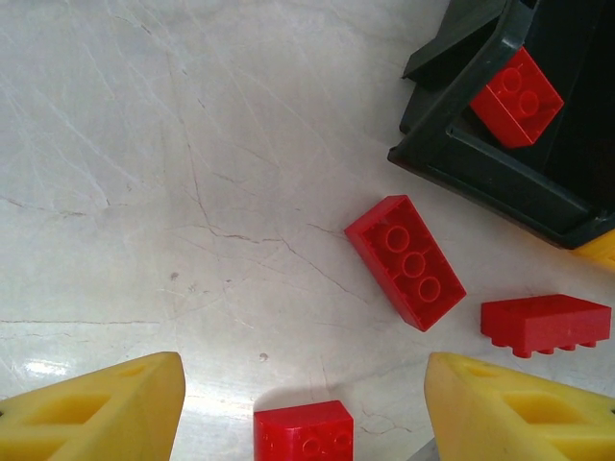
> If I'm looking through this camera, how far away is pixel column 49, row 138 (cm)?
16.1 cm.
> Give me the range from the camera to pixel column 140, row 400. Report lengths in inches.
2.8 in.
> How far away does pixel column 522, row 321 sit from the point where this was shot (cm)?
20.1 cm.
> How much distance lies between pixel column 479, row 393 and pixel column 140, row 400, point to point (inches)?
2.5 in.
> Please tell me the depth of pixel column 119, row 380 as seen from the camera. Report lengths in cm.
7.4 cm.
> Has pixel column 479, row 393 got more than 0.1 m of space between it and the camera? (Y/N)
N.
